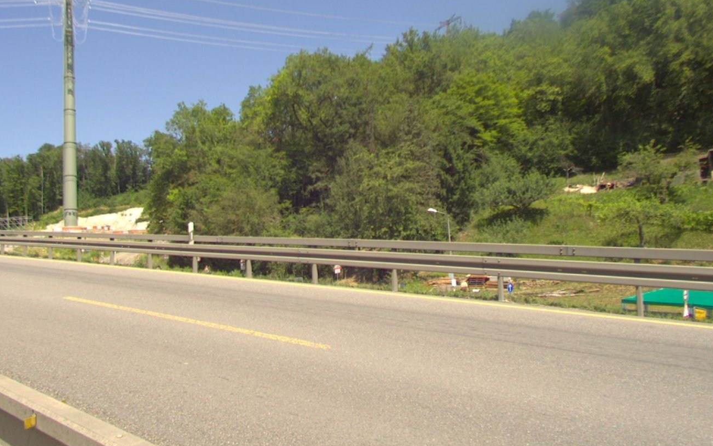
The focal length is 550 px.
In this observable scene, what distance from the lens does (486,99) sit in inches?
2593

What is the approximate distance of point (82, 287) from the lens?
10.6 metres

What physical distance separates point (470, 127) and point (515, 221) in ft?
43.0

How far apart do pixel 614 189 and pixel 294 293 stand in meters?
54.2

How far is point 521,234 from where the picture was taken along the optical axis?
47431 millimetres

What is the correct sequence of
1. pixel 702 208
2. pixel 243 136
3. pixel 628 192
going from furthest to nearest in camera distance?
pixel 243 136, pixel 628 192, pixel 702 208

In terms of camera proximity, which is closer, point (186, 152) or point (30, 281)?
point (30, 281)

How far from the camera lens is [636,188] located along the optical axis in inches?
1990

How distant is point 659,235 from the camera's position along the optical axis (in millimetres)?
45788

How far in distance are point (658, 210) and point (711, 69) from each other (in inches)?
1054

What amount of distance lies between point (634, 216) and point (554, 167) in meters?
21.9

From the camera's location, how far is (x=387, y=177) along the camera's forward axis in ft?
160

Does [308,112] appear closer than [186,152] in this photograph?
Yes

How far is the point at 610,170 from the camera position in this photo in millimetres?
61907

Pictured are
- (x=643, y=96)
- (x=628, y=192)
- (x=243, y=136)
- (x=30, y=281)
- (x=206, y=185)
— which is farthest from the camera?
(x=243, y=136)

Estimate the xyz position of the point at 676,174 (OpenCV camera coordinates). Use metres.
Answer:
(26.67, -4.00, 50.33)

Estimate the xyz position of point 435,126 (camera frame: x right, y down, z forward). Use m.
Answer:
(7.85, -9.48, 57.03)

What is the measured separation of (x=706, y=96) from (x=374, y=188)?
37.9 meters

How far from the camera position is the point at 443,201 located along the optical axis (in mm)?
55366

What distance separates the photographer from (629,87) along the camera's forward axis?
5949 centimetres

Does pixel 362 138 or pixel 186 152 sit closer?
pixel 362 138

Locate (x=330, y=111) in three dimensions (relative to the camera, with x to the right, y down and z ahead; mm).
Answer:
(-3500, -14024, 70974)

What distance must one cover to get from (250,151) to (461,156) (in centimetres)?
3027
